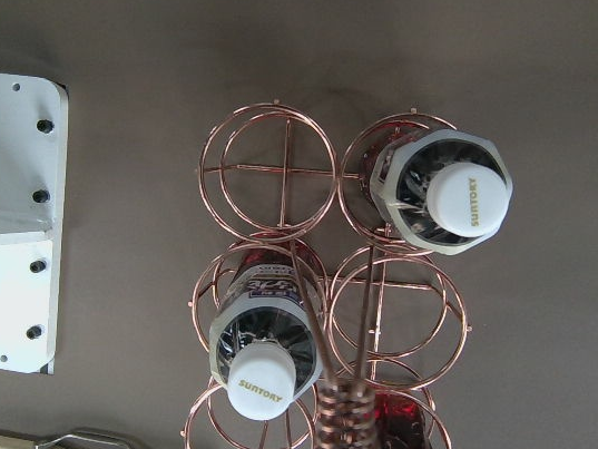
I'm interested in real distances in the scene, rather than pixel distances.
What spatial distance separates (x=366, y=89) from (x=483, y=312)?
208 millimetres

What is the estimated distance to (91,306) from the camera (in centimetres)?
46.5

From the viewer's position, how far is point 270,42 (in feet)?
1.382

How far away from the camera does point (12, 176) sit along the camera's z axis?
43.8cm

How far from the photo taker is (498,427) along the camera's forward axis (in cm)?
44.0

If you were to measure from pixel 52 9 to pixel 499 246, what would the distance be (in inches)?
16.61

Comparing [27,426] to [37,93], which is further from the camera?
[27,426]

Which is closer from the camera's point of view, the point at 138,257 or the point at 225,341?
the point at 225,341

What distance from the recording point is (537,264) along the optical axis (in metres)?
0.420

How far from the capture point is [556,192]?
0.412m

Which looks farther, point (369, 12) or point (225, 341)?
point (369, 12)

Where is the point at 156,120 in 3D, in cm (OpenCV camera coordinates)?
(-12.0, -8.8, 43.9)

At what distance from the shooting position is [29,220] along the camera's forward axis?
1.451 feet

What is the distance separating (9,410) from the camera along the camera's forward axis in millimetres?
486

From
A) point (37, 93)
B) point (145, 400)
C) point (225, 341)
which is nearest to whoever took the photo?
point (225, 341)

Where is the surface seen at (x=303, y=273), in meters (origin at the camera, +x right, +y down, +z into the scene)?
(0.003, 0.035, 0.367)

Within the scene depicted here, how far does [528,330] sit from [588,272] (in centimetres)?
6.7

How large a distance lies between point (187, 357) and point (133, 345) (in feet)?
0.166

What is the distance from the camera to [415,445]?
303 millimetres

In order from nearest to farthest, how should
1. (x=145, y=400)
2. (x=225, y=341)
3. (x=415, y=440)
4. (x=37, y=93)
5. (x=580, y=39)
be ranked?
(x=225, y=341), (x=415, y=440), (x=580, y=39), (x=37, y=93), (x=145, y=400)

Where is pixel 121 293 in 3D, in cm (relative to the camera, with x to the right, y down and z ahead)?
(-15.7, 6.1, 46.1)

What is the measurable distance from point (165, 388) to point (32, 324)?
128 millimetres

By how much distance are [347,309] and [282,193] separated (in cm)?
11.3
